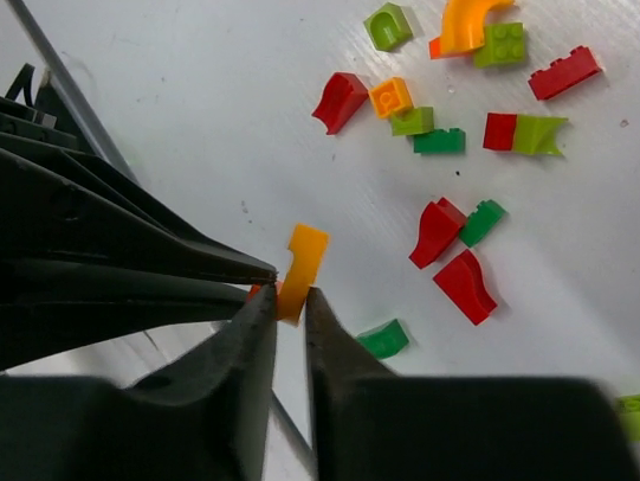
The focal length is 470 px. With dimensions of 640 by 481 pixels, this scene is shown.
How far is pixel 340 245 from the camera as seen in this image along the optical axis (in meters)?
0.287

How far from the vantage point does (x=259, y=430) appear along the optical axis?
0.289ft

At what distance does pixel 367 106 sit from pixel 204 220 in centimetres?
16.2

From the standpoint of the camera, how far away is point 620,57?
0.611 feet

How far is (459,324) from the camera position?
0.254 metres

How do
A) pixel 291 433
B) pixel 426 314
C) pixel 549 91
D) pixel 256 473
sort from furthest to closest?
1. pixel 291 433
2. pixel 426 314
3. pixel 549 91
4. pixel 256 473

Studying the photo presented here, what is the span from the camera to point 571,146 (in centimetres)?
20.3

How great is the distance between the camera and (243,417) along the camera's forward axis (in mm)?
67

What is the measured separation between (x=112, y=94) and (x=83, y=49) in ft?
0.179

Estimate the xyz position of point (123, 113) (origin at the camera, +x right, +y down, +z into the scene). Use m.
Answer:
(-0.164, -0.106, 0.382)

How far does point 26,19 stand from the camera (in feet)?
1.411

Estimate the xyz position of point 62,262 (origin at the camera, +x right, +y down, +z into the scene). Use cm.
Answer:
(-6.2, 0.5, 10.9)

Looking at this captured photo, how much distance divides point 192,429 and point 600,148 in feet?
0.684

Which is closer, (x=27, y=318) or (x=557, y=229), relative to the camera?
(x=27, y=318)

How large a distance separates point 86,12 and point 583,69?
1.245 ft

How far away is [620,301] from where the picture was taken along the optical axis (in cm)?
20.6

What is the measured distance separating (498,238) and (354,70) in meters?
0.117

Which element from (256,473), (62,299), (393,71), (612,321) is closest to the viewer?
(256,473)

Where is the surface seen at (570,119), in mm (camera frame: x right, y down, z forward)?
(108, -52, 201)

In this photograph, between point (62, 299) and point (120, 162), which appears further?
point (120, 162)

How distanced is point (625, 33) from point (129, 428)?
0.729ft

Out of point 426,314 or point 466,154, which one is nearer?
point 466,154

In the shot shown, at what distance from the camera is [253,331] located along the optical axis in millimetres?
102
